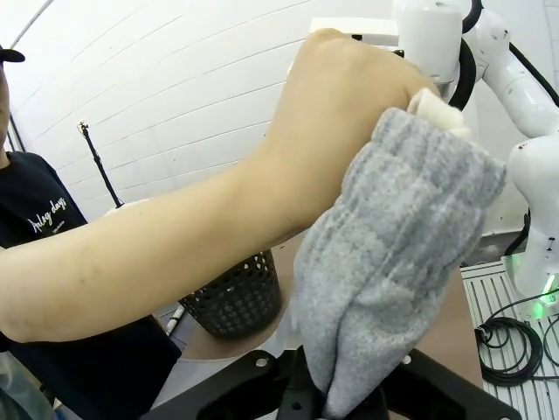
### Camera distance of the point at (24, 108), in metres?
2.233m.

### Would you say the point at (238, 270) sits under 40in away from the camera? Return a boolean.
True

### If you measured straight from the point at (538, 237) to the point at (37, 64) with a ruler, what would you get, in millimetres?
3309mm.

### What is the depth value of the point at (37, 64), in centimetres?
195.1cm.

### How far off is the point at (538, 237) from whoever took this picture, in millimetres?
510mm.

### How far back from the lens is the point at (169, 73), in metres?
1.829m.

